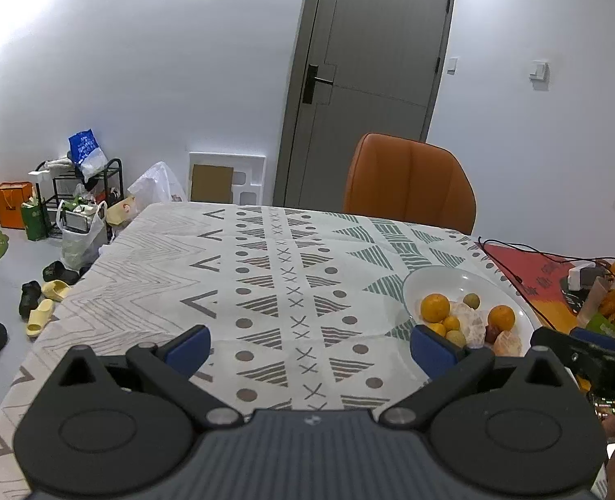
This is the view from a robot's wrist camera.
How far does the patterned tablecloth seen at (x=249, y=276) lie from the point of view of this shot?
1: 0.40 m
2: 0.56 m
1
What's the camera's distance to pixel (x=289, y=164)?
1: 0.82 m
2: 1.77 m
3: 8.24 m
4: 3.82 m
2
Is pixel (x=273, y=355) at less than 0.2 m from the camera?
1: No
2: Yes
1
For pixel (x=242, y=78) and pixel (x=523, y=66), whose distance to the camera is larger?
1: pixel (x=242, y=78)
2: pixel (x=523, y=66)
1
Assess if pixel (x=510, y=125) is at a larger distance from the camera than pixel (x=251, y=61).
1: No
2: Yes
1
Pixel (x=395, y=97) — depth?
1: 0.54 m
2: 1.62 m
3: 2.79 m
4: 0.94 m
2
